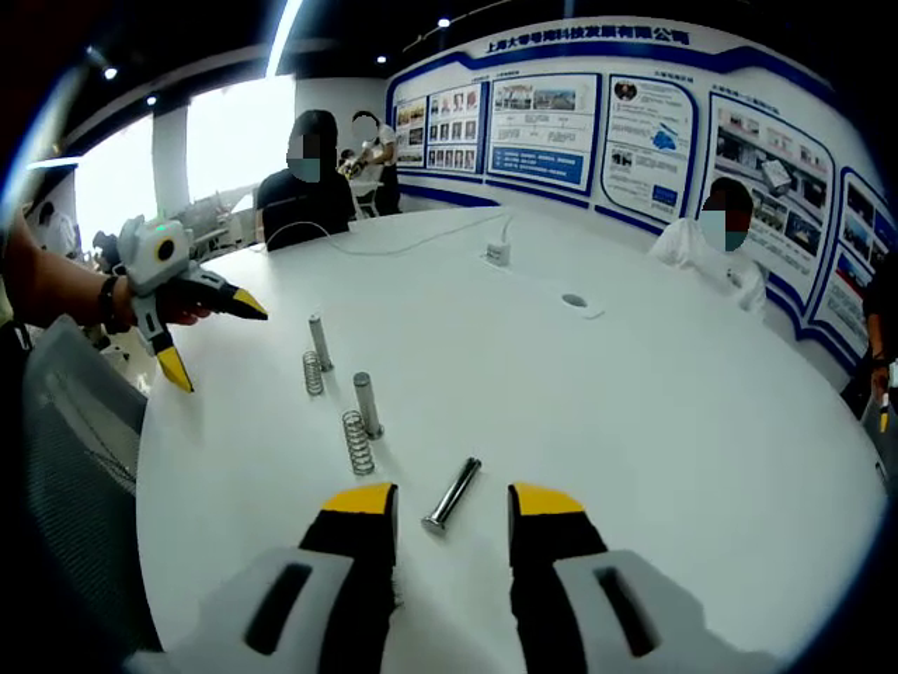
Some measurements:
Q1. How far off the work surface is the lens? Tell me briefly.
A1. The camera is at 18.6 centimetres.

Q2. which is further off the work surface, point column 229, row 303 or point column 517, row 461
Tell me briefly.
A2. Point column 229, row 303 is higher.

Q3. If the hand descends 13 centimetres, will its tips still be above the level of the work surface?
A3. no

